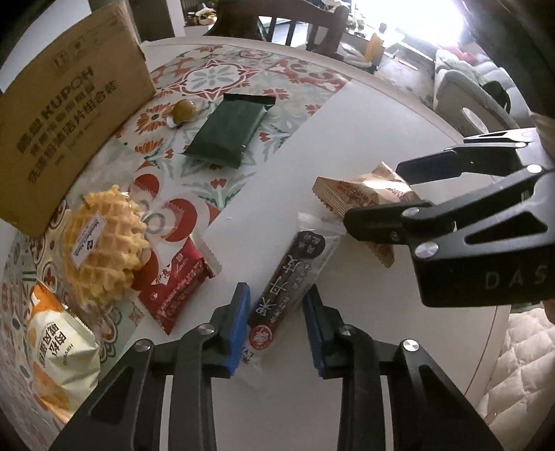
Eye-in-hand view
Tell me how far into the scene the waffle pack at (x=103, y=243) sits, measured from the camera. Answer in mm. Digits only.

107

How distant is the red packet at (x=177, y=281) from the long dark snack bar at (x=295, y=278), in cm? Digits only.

6.5

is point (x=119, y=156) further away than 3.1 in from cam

yes

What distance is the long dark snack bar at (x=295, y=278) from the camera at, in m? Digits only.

0.113

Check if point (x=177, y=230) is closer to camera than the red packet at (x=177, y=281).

no

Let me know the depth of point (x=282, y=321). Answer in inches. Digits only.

4.1

